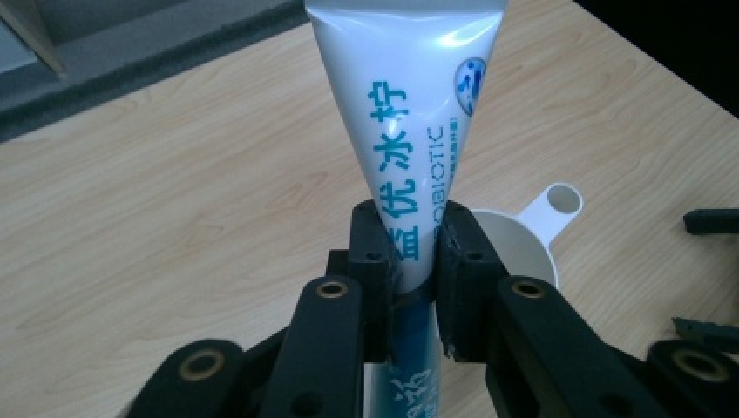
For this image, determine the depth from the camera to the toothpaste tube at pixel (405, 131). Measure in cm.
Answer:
About 7.4 cm.
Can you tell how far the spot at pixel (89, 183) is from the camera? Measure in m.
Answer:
Maybe 0.331 m.
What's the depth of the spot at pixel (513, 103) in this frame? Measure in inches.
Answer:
The camera is 15.1 in from the spot at pixel (513, 103).
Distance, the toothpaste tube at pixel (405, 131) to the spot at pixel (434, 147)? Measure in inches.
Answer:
Close to 0.3 in.
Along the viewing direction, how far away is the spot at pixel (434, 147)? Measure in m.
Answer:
Its depth is about 0.077 m.
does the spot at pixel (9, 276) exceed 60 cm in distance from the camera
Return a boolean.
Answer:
false
